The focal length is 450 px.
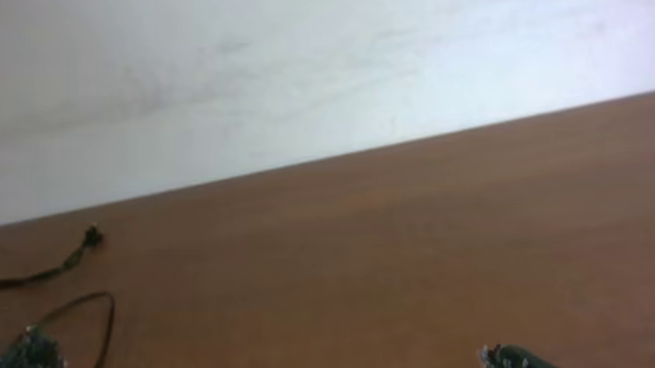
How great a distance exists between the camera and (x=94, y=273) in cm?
45.8

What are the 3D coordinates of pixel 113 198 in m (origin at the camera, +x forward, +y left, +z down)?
(0.619, 0.306, 0.021)

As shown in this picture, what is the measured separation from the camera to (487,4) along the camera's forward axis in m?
0.575

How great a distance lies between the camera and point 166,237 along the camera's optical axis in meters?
0.505

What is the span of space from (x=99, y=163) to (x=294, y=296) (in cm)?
37.5

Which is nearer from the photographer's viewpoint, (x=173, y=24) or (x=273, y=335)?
(x=273, y=335)

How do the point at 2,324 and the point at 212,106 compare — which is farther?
the point at 212,106

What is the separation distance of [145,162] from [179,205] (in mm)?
86

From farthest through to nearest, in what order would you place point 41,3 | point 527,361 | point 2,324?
point 41,3 > point 2,324 > point 527,361

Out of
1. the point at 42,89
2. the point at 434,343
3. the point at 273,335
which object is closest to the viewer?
the point at 434,343

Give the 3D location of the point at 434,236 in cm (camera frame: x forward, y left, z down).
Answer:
(43.2, -9.8, 4.9)

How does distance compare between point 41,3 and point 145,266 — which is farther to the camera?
point 41,3

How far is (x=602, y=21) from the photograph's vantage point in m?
0.603

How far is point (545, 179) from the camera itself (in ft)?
1.615

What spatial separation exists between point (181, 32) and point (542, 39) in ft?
1.475

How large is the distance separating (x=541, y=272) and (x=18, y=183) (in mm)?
641

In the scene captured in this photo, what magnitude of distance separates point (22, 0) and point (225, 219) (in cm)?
34.5

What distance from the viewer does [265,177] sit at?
1.996 feet

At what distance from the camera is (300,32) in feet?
1.834

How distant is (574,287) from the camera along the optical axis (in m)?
0.347

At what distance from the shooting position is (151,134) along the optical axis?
23.11 inches

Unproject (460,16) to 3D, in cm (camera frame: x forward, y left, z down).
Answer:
(57.7, -16.0, -20.4)

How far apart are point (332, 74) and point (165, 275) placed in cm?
32.1
